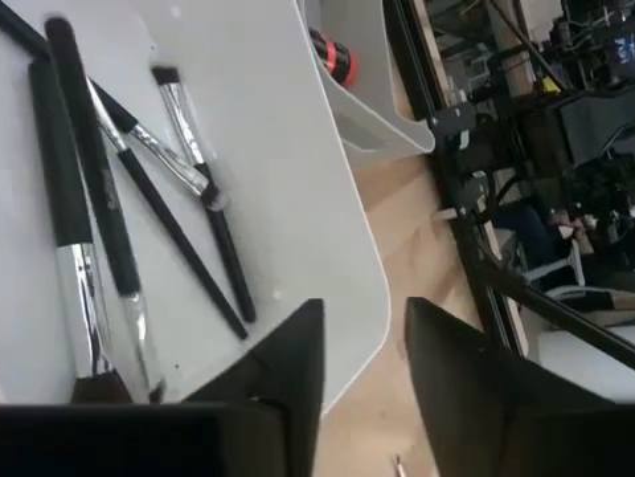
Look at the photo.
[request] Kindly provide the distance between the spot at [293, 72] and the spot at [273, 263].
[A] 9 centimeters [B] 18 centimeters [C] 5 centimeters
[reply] [A]
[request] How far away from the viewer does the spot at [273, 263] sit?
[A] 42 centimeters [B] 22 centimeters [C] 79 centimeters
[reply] [B]
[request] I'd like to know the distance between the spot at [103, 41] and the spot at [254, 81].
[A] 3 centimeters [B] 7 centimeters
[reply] [B]
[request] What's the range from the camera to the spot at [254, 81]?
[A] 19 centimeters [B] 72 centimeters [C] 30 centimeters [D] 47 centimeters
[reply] [A]
